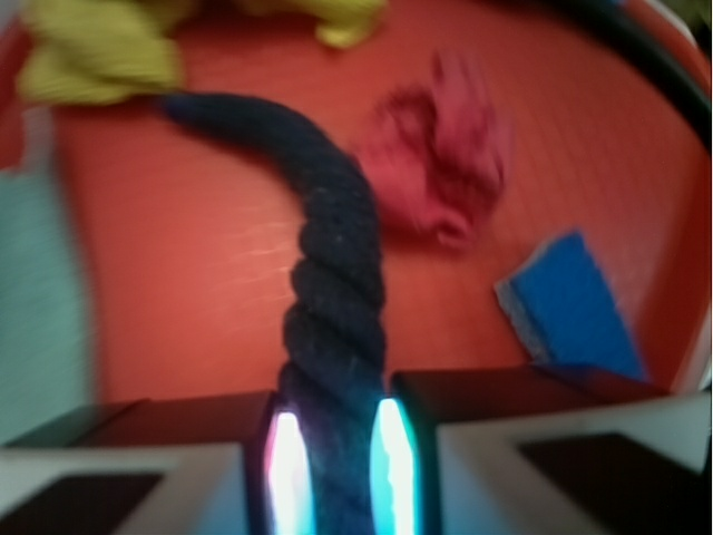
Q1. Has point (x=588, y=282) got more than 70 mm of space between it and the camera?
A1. Yes

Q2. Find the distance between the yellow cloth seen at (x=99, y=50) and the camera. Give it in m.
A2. It's 0.115 m away.

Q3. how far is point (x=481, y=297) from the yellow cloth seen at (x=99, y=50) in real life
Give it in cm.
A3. About 15.8 cm, straight-line.

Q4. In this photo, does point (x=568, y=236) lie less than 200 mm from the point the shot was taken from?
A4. Yes

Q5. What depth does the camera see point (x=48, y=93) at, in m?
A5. About 0.123 m.

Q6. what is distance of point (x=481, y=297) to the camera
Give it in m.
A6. The depth is 0.133 m.

